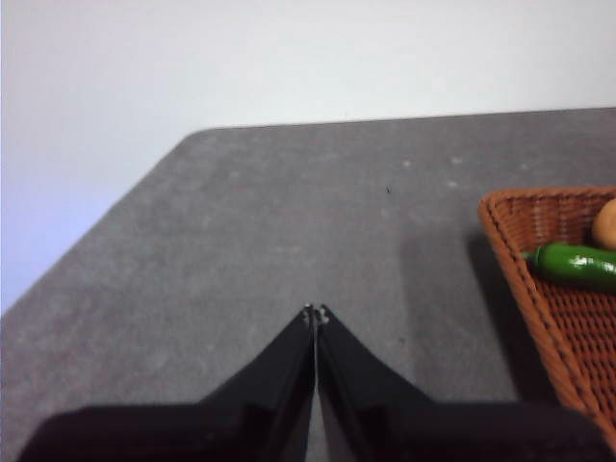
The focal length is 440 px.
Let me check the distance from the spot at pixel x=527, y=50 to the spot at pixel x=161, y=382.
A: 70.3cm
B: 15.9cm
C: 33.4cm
A
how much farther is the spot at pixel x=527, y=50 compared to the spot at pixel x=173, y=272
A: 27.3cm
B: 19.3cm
A
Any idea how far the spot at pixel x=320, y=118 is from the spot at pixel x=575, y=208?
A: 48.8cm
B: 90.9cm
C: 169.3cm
A
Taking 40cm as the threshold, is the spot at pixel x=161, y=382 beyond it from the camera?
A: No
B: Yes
A
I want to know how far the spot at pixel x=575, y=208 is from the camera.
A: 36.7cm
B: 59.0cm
A
